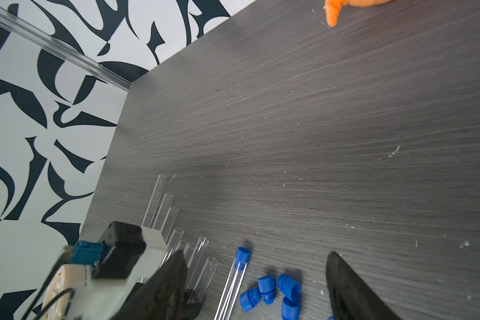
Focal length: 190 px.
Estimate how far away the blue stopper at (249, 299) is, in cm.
19.0
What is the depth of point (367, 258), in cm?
15.9
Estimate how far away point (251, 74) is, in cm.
33.0
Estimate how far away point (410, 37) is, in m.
0.192
